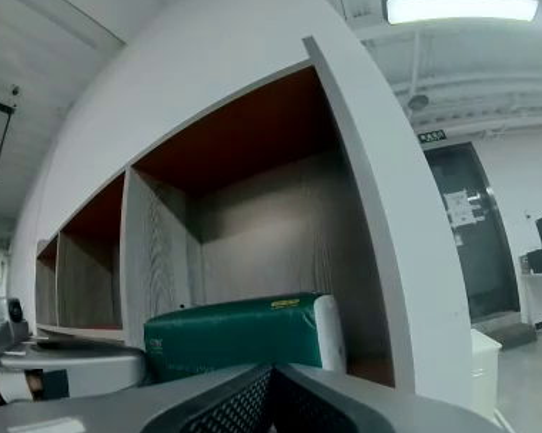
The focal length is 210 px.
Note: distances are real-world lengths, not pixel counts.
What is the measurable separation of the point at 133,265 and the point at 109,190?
0.497 ft

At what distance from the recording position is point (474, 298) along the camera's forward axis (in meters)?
1.742

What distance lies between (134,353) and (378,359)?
22.1cm

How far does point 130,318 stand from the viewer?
19.4 centimetres

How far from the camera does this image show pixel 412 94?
74.51 inches

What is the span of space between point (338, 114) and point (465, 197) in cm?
317.6

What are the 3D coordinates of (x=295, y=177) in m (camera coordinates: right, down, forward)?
(0.035, -0.056, 0.307)

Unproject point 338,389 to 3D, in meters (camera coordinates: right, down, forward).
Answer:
(0.027, 0.067, 0.065)

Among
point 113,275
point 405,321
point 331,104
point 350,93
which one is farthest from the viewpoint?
point 113,275

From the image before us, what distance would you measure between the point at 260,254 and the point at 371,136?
0.736 feet

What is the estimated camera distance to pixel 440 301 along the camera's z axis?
0.604 ft

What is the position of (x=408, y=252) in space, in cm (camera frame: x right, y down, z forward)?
(15.6, 3.6, 21.5)

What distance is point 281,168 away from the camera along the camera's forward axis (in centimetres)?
32.2

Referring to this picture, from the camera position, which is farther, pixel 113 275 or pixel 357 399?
pixel 113 275

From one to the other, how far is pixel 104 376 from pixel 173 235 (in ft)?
0.715

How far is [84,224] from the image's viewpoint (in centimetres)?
36.8

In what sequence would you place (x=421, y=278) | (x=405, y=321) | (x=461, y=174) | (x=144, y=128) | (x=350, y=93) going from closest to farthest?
(x=405, y=321), (x=421, y=278), (x=350, y=93), (x=144, y=128), (x=461, y=174)

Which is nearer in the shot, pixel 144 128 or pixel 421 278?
pixel 421 278

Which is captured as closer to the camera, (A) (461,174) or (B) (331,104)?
(B) (331,104)

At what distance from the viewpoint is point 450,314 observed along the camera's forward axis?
175mm

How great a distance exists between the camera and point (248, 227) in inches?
12.45

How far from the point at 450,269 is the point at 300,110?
240 millimetres

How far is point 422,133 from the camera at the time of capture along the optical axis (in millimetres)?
2266
